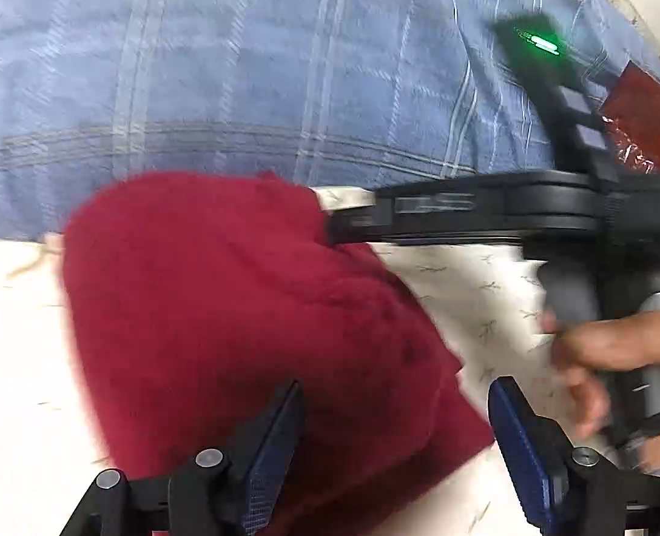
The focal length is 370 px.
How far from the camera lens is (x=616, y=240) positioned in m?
0.092

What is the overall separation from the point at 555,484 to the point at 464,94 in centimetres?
35.2

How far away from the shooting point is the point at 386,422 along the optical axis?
172mm

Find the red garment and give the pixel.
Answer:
(246, 335)

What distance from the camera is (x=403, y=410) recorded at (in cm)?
17.7

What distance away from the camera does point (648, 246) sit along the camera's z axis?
85 millimetres

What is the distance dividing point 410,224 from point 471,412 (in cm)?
12.6

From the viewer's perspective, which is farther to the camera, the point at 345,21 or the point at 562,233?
the point at 345,21

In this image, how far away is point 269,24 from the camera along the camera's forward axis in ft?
0.809

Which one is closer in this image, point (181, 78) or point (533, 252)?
point (533, 252)

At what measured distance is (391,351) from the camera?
19.6 cm

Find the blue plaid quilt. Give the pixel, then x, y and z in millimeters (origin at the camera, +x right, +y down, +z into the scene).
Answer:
[210,43], at (-98, -168, 237)

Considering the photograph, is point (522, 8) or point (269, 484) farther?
point (522, 8)

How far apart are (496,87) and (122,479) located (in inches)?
16.30

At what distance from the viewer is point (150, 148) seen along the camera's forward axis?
0.251 meters

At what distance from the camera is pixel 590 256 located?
0.374ft

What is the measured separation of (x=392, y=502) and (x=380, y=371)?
69 mm

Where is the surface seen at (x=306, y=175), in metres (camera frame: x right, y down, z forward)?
(-0.022, -0.079, 0.314)

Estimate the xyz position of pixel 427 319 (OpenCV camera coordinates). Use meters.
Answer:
(0.059, 0.031, 0.219)
